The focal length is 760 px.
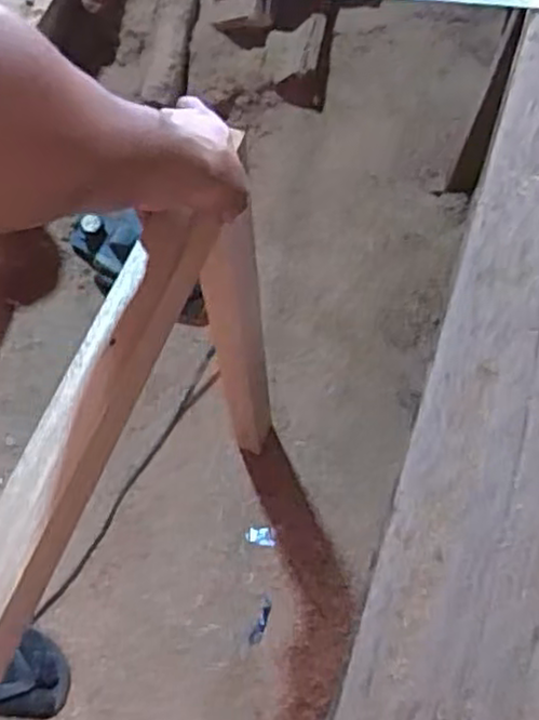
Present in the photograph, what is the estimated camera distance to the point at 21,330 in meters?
1.352

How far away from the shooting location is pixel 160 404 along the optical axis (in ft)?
4.394

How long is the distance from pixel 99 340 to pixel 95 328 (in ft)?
0.036

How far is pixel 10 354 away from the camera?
4.404 ft

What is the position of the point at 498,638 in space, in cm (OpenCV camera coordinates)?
(13.1, 16.1, 47.1)

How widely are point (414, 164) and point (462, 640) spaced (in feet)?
3.623

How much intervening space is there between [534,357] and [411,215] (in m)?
0.942

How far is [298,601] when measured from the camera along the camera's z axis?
47.39 inches

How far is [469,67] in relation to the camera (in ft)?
4.501

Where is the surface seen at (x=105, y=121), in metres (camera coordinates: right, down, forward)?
(-0.087, -0.126, 0.390)

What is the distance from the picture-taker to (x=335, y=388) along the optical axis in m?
1.358

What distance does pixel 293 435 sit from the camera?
138.2 centimetres

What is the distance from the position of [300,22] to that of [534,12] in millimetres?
754

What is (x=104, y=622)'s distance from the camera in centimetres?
120.3

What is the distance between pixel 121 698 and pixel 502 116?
96.9 centimetres

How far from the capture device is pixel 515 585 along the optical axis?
48.3 cm

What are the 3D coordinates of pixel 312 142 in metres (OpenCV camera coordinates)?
(0.077, -0.416, 1.441)
